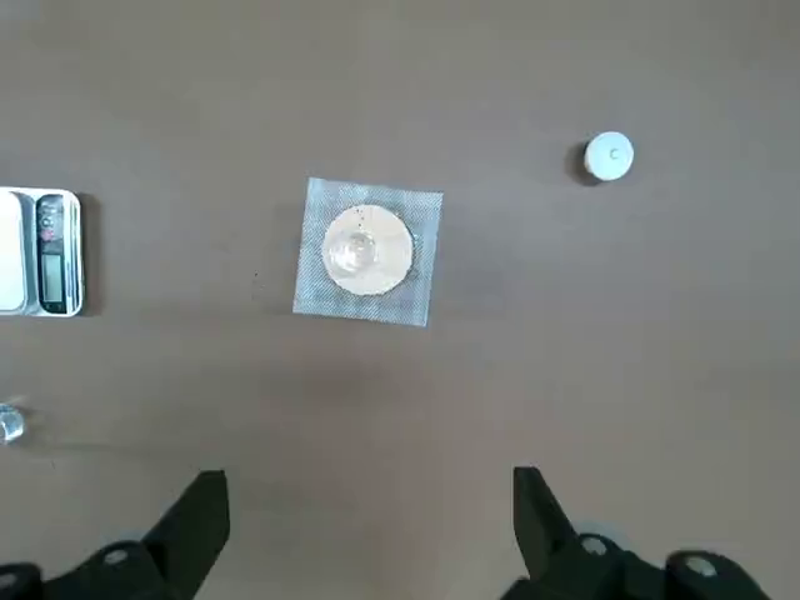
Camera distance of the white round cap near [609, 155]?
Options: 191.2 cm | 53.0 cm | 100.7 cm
53.0 cm
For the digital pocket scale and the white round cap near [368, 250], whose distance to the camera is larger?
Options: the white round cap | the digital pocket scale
the digital pocket scale
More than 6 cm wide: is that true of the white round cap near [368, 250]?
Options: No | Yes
Yes
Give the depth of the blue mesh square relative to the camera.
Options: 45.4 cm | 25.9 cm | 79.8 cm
45.4 cm
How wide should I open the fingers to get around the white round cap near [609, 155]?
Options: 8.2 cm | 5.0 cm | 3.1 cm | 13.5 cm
5.0 cm
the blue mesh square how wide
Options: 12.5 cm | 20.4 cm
12.5 cm
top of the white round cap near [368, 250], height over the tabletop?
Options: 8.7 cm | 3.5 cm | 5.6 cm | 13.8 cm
13.8 cm
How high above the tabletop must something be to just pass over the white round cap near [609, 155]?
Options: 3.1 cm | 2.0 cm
3.1 cm
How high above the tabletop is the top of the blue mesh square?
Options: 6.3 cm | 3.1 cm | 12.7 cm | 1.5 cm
12.7 cm
